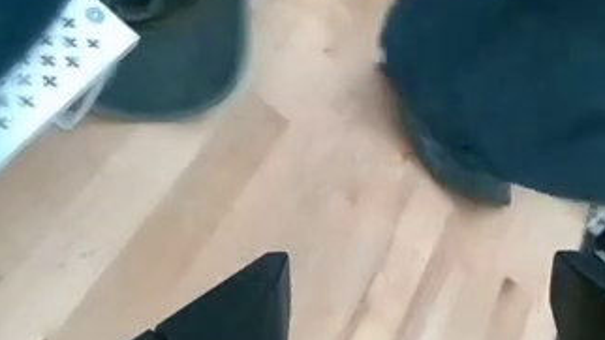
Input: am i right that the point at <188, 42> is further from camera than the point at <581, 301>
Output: yes
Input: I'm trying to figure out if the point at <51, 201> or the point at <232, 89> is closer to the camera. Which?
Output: That's the point at <51, 201>.
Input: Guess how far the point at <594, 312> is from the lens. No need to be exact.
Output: It's about 0.09 m away.
